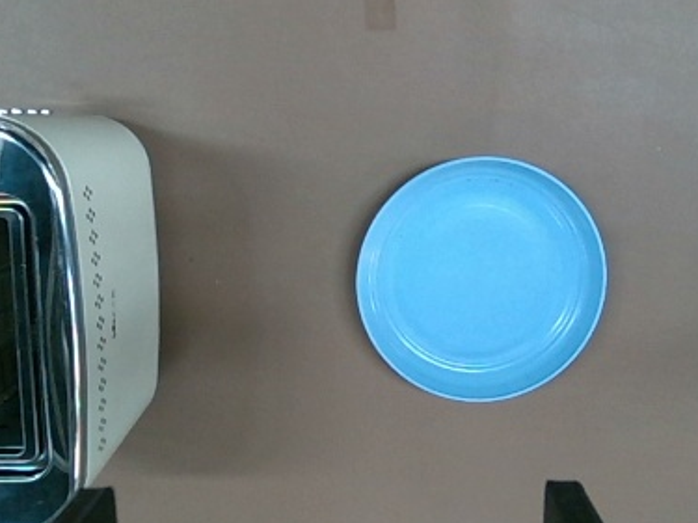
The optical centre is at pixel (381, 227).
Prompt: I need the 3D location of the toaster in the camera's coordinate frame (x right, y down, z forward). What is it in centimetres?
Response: [-19.2, -1.2, 38.9]

